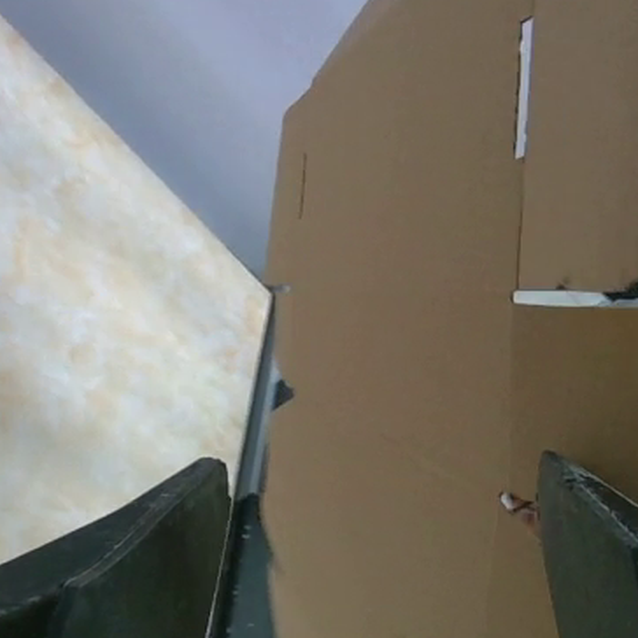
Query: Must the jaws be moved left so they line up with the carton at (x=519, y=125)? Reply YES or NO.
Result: NO
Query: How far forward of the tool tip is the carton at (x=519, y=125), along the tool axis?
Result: The carton at (x=519, y=125) is 7.2cm ahead.
